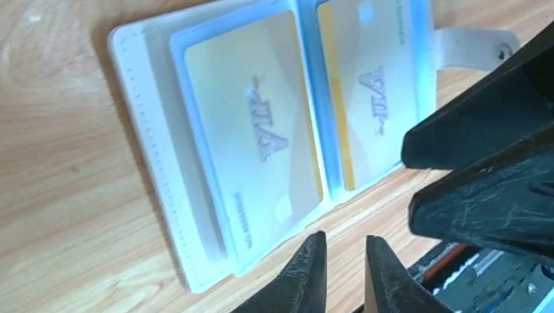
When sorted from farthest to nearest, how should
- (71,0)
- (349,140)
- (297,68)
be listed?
(349,140)
(297,68)
(71,0)

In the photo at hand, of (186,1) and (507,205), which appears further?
(186,1)

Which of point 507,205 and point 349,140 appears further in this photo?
point 349,140

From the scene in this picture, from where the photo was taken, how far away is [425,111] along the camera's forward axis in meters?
0.266

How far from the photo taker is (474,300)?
1.217ft

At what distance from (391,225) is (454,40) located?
0.343 feet

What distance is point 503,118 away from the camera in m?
0.163

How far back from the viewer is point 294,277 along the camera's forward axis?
10.7 centimetres

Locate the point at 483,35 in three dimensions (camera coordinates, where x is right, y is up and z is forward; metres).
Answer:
(0.102, 0.060, 0.252)

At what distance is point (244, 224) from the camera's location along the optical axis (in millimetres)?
212

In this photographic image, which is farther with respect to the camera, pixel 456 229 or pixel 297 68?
pixel 297 68

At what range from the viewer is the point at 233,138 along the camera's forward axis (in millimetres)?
200

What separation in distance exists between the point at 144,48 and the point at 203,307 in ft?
0.349

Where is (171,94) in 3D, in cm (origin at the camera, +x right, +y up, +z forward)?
(-3.4, 2.0, 18.1)

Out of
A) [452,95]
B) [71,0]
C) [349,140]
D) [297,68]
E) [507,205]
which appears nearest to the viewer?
[507,205]

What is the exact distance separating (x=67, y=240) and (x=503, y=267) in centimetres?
32.6

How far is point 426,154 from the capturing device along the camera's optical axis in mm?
173

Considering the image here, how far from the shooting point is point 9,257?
6.69 inches

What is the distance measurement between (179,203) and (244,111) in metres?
0.041

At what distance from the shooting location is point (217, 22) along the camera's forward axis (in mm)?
188

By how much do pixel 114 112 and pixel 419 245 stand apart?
200 millimetres

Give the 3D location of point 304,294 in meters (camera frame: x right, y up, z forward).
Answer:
(0.005, -0.026, 0.097)

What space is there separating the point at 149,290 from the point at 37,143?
68mm
